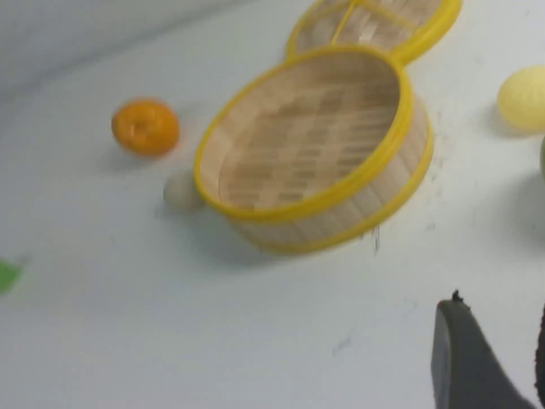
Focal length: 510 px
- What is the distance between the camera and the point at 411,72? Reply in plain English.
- Roughly 51.8 cm from the viewpoint.
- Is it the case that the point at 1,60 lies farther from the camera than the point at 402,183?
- Yes.
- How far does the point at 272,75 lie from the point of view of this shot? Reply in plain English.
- 55.4 cm.
